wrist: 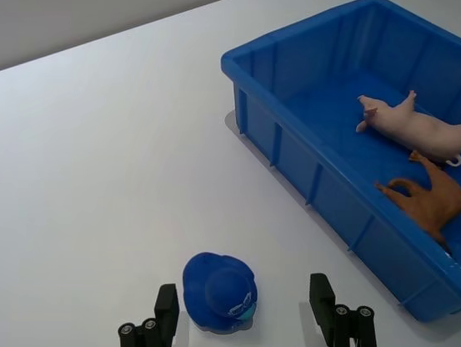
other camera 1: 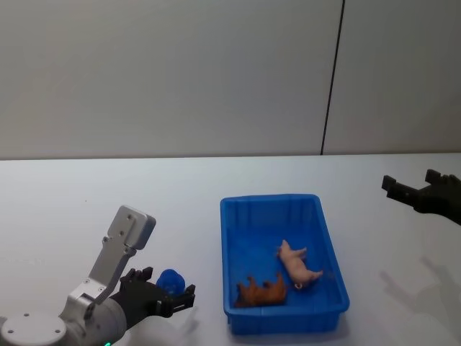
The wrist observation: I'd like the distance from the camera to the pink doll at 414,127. Its depth is about 0.263 meters.
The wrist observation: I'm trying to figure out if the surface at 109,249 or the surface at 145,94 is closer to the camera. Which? The surface at 109,249, I think.
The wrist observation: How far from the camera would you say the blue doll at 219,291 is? That's 0.180 meters.
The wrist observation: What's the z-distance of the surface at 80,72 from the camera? 0.373 meters.
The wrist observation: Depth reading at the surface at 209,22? Roughly 0.430 meters from the viewpoint.
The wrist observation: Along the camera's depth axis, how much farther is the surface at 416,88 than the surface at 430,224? It's 0.104 meters deeper.
